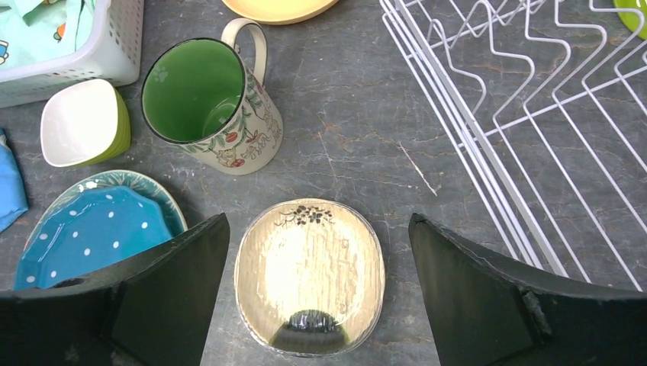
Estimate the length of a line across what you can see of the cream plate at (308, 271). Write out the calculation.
Real size ≈ 15.0 cm
Opposite edges: (234, 277), (384, 277)
Apparent size = 384 − 234 = 150 px
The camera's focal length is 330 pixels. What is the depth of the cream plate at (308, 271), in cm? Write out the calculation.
Depth = focal length × real size / apparent size = 330 × 15.0 / 150 = 33.0 cm
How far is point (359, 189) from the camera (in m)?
0.350
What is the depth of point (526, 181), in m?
0.320
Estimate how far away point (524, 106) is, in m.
0.335
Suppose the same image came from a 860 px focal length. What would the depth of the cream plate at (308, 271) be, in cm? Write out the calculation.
Depth = focal length × real size / apparent size = 860 × 15.0 / 150 = 86.0 cm
